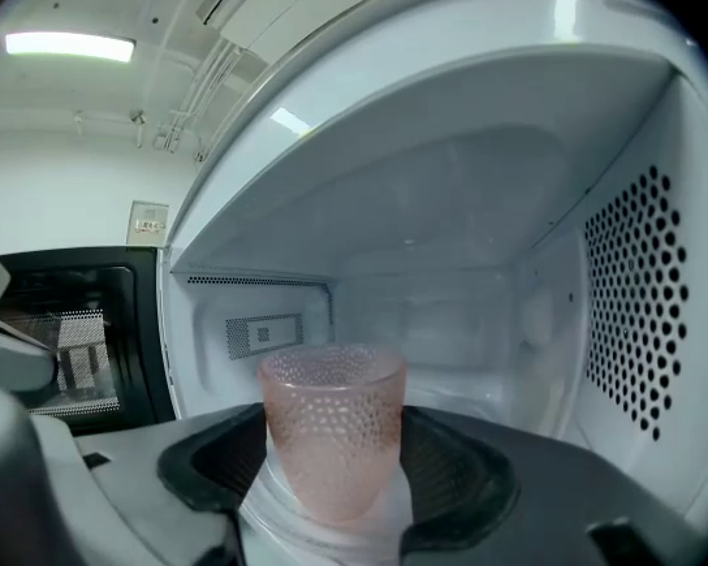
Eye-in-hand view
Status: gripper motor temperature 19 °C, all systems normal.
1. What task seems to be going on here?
The gripper seems to be putting a cup into a microwave or taking it out.
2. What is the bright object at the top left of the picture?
It is a lit ceiling light.
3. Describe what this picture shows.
A gripper holds a translucent pink textured cup inside an open white-walled microwave, with a ceiling light and a pale wall visible to the left.
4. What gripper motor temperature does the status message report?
19 °C
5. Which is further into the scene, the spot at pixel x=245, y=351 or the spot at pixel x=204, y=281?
the spot at pixel x=245, y=351
